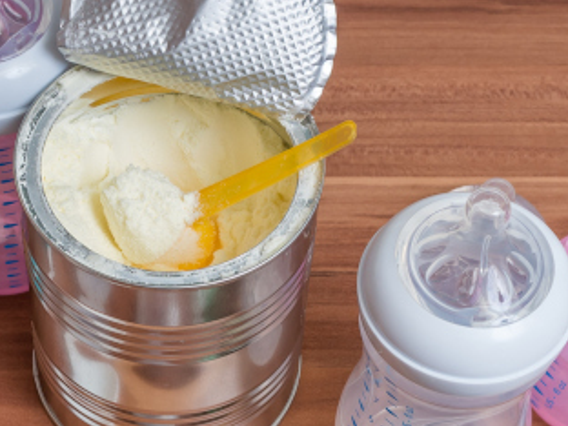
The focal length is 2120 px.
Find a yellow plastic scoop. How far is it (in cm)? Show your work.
Position in the image: (193, 213)
Edges: (113, 237), (355, 137)
Size in pixels = √((355 - 113)² + (237 - 137)²) = 262 px
Physical size ≈ 9.0 cm
Depth = focal length × physical size / size in pixels = 2120 × 9.0 / 262 = 72.8 cm
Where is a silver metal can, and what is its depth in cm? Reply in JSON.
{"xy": [164, 326], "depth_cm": 70.6}
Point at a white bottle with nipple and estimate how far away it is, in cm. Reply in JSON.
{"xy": [452, 354], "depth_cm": 67.2}
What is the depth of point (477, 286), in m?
0.683
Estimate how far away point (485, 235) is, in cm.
68.2
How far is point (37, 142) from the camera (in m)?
0.722
